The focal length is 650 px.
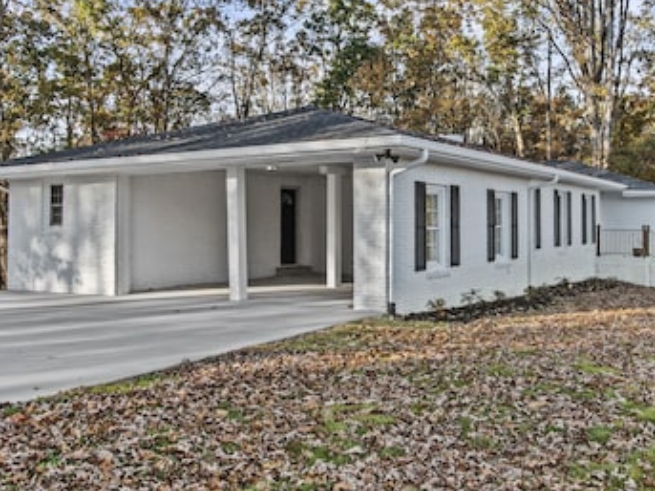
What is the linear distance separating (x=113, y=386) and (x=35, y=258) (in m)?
8.43

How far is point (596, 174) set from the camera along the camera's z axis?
17307 millimetres

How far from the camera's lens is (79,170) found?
11903 mm

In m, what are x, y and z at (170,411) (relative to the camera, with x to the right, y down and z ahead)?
(-1.10, 1.19, 5.01)

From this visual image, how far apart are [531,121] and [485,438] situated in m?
24.9

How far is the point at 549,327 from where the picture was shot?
883 cm

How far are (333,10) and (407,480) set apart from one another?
25224 mm

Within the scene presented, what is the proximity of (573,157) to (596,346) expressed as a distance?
2102 centimetres

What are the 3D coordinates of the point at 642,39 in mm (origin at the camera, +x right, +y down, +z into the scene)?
(11757, -7700, 22407)

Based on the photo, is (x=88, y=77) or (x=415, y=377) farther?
(x=88, y=77)

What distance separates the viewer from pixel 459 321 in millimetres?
9369

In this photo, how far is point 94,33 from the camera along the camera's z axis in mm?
21519

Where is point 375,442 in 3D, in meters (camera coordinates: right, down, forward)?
(0.33, 1.26, 4.30)

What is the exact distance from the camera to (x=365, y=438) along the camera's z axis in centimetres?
436

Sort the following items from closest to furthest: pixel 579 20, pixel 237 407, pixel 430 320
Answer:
pixel 237 407, pixel 430 320, pixel 579 20

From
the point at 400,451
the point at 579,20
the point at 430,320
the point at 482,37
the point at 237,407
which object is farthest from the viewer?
the point at 482,37

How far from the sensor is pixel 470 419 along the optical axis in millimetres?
4708

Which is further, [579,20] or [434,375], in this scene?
[579,20]

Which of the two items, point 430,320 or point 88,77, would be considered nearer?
point 430,320

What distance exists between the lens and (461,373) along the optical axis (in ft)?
19.7

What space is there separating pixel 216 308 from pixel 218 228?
3.99 metres

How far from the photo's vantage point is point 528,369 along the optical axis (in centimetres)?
613

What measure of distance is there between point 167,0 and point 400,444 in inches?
814
